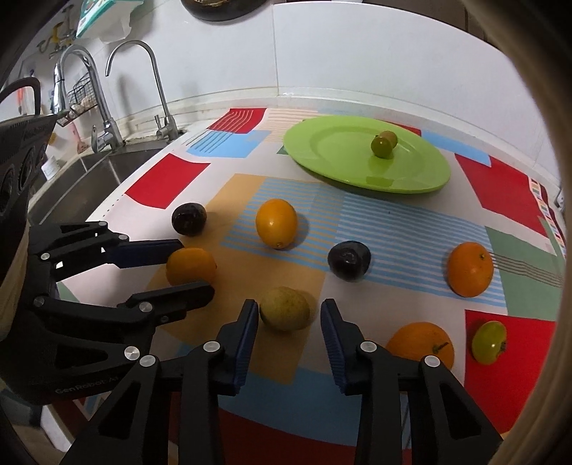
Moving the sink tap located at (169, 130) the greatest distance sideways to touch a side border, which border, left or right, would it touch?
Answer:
right
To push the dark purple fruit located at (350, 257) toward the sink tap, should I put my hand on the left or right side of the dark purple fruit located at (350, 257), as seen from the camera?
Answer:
right
